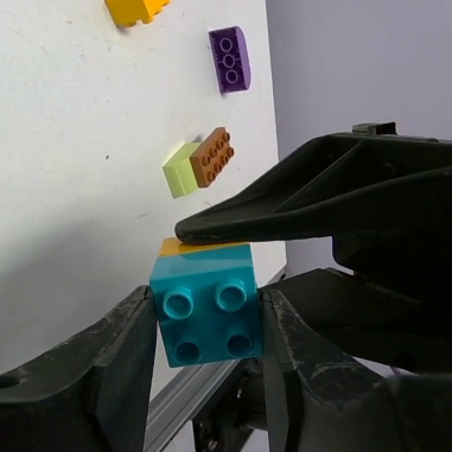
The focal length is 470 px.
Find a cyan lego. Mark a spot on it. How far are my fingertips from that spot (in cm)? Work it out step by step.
Where the fingertips would meet: at (209, 299), depth ≈ 14.9 cm
Cyan lego: at (204, 290), depth ≈ 14.0 cm
Ahead = object depth - fingertip depth = 14.0 - 14.9 = -0.9 cm
Right of the fingertips ≈ -0.1 cm
Down from the fingertips ≈ -0.4 cm
Distance = √(ahead² + right² + down²) = √((-0.9)² + (-0.1)² + (-0.4)²) = 1.0 cm
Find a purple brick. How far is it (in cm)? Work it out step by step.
Pixel: (228, 40)
Opposite edges: (225, 29), (237, 90)
Size in the image = √((237 - 225)² + (90 - 29)²) = 62 px
Physical size ≈ 6.2 cm
Depth = focal length × physical size / size in the image = 470 × 6.2 / 62 = 47.0 cm
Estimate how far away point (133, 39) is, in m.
0.366
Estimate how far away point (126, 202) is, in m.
0.363
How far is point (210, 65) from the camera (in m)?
0.484
